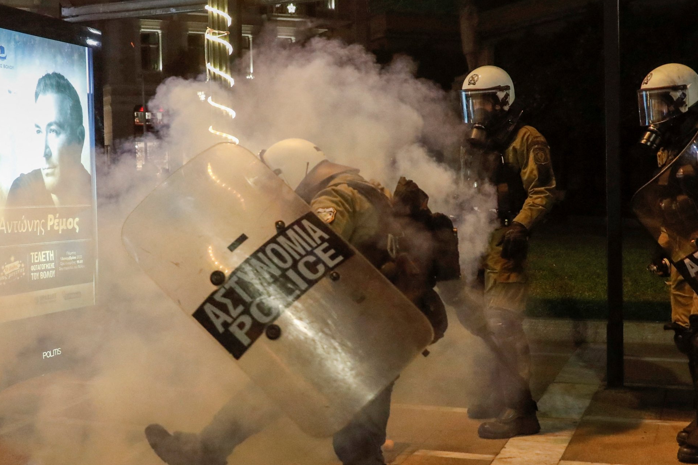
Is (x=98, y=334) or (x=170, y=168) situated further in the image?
(x=98, y=334)

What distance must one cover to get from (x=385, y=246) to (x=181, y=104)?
2.42m

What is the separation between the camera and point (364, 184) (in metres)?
3.56

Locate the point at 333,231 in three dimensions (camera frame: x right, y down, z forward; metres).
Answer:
(-0.05, 0.00, 3.31)

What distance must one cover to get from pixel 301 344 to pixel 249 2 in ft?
17.0

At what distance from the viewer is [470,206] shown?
5926mm

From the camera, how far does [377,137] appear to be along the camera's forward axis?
6.01m

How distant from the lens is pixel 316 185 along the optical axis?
3.54 m

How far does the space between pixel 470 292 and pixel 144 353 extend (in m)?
2.36

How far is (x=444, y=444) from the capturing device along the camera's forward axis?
5.18 meters

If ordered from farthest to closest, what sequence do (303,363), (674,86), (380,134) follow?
(380,134), (674,86), (303,363)

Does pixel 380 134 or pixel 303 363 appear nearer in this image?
pixel 303 363

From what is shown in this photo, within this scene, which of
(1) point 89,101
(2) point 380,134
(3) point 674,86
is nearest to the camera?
(3) point 674,86

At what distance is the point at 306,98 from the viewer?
19.6 ft

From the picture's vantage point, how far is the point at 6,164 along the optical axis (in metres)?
6.48

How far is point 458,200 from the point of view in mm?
6134

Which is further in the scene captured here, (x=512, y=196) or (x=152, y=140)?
(x=152, y=140)

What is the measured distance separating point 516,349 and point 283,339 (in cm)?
248

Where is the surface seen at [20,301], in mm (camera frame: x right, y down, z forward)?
(-2334, 490, 6652)

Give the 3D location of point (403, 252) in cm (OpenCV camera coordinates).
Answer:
(21, 8, 369)

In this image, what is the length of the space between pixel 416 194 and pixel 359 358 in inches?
58.0

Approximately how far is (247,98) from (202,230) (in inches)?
115

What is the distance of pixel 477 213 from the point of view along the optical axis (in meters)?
5.74
